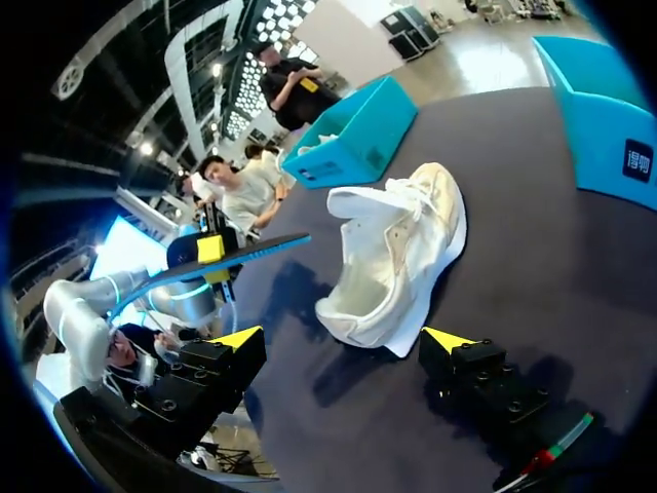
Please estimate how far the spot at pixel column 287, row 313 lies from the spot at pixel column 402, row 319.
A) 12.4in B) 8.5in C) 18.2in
A
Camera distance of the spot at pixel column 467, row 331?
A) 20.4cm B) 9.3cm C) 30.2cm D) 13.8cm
A
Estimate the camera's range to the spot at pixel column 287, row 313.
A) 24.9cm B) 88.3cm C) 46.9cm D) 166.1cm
C
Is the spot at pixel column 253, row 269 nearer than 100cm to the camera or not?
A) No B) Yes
B
